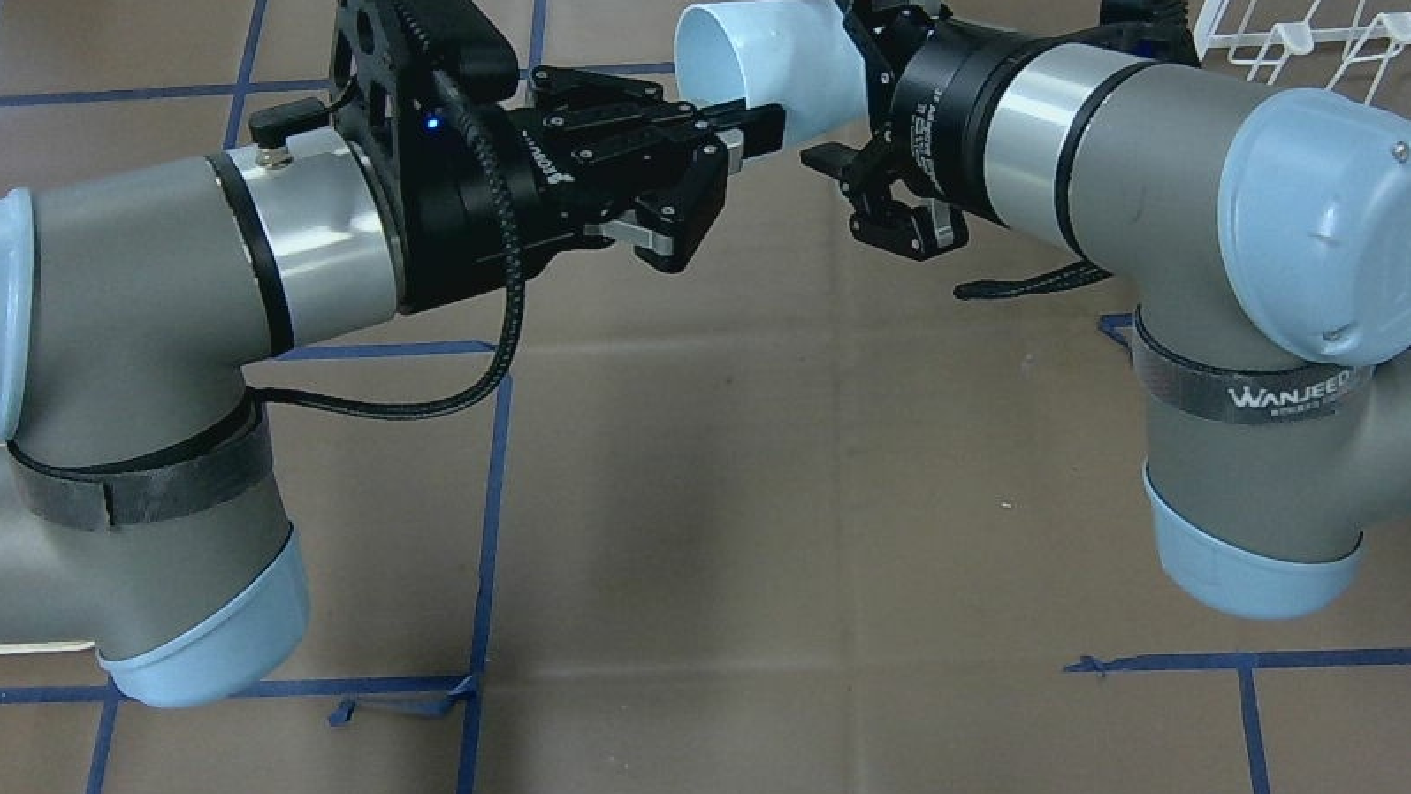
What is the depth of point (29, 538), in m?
0.433
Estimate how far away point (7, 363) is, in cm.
38.4
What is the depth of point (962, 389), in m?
0.862
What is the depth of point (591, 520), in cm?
83.7
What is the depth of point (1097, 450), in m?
0.838
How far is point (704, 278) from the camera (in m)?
0.908
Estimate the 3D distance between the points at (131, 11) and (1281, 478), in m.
1.023
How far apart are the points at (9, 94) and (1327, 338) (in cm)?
106.6
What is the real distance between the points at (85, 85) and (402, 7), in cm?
77.4
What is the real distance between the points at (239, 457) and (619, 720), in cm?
39.8
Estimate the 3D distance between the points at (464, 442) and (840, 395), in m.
0.266
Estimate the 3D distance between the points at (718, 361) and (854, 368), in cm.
9.7
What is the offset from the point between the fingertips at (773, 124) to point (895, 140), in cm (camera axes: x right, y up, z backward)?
5.2, -1.8, 6.0
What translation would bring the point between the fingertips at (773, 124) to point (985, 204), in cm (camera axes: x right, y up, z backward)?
8.4, -4.7, 9.3
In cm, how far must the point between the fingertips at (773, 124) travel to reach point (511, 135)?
13.6
